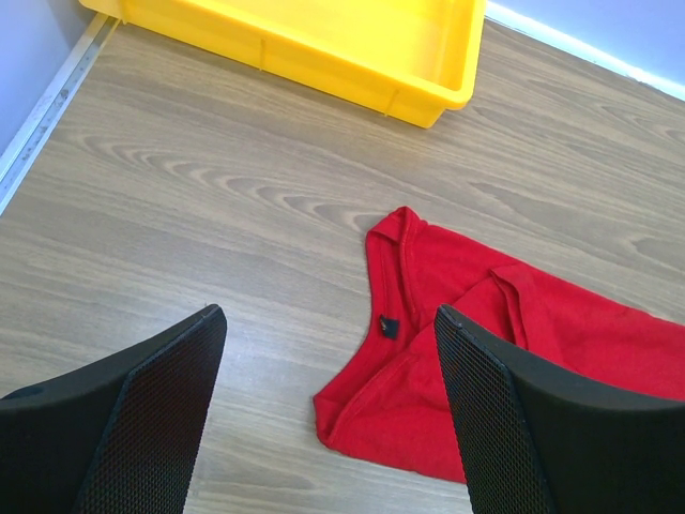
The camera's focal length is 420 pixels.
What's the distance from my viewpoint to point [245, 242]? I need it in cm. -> Looks like 34.0 centimeters.
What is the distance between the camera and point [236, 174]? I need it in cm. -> 35.8 centimeters.
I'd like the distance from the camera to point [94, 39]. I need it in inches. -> It's 14.8 inches away.
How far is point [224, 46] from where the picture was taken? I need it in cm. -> It's about 37.7 centimeters away.
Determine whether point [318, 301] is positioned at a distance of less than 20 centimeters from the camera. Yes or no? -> No.
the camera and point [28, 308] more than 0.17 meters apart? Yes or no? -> Yes.
